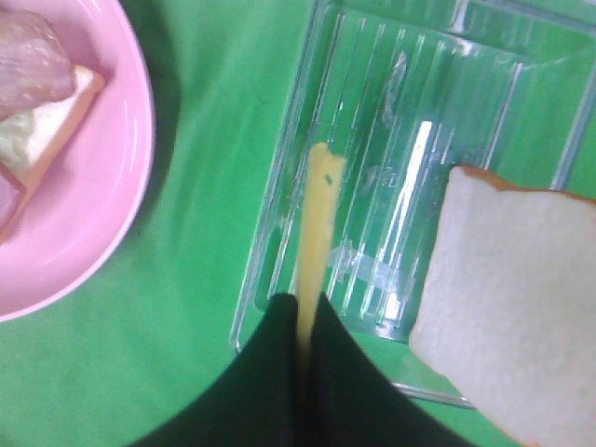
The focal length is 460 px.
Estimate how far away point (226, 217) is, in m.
0.262
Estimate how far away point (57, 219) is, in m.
0.254
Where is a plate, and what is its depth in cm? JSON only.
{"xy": [79, 214], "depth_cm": 25.2}
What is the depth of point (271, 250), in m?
0.266
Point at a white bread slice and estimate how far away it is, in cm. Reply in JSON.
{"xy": [506, 326], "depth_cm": 19.9}
